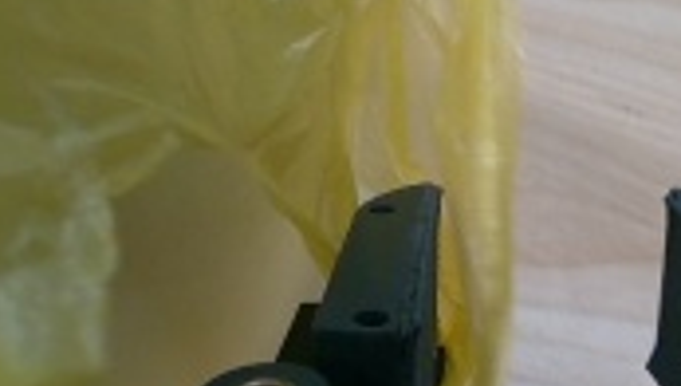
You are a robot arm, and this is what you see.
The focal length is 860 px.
Range to the point at column 667, row 33? In cm, please. Answer in a sentence. From the viewpoint of this photo, the point at column 667, row 33 is 25.1 cm away.
What's the depth to the point at column 623, row 257? In cm, please. Answer in a sentence. From the lens, the point at column 623, row 257 is about 19.1 cm away.
Under 30 cm from the camera, the point at column 592, row 257? Reply YES or NO. YES
So how far away from us is the point at column 592, row 159 in this picture? In cm, please. Answer in a sentence. In this image, the depth of the point at column 592, row 159 is roughly 21.4 cm.
Not the pixel distance, the real one: how far is the point at column 667, row 33 from the point at column 592, row 159? In cm, please. Answer in a sentence. Going straight from the point at column 667, row 33 to the point at column 592, row 159 covers 6.5 cm.
Determine the distance from the point at column 623, row 257 to the point at column 592, row 257. In cm, please. Answer in a sentence. The real-world distance between the point at column 623, row 257 and the point at column 592, row 257 is approximately 0.7 cm.
Looking at this photo, what's the depth of the point at column 549, row 187? In cm, please. Answer in a sentence. Measured from the camera, the point at column 549, row 187 is 20.8 cm away.
Could you estimate how far the point at column 222, row 301 is from the camera? In cm, please. Answer in a sentence. The point at column 222, row 301 sits 18.9 cm from the camera.
